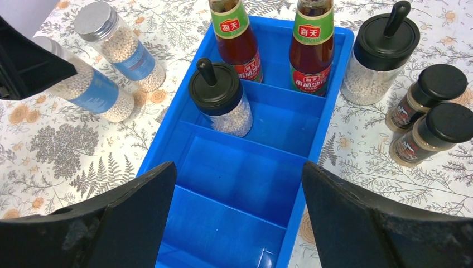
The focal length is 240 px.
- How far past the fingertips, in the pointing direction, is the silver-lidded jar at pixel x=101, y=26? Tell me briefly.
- About 8.8 inches, forward only.
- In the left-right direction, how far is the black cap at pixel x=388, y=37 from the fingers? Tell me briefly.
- 6.4 inches to the right or so.
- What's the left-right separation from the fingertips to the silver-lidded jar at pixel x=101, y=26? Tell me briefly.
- Looks like 6.9 inches to the left.
